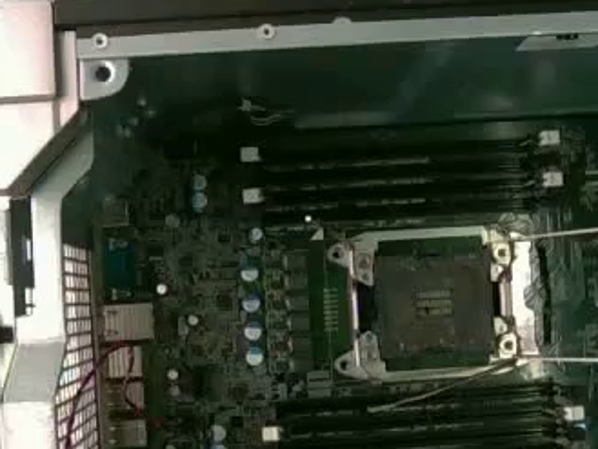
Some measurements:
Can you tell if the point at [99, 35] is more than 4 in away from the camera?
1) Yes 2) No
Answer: 1) Yes
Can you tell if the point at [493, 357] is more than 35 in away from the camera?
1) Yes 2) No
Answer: 2) No
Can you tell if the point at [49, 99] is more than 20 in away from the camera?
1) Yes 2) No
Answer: 2) No
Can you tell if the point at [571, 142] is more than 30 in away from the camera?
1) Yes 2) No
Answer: 2) No
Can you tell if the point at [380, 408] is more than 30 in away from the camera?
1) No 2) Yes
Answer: 1) No
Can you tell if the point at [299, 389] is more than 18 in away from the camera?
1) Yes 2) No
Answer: 2) No
